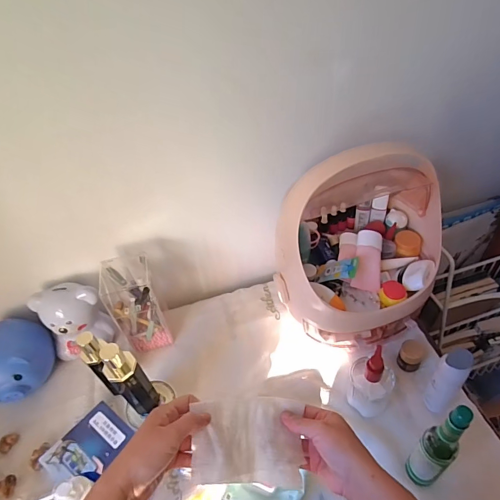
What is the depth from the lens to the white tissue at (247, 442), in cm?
44.4
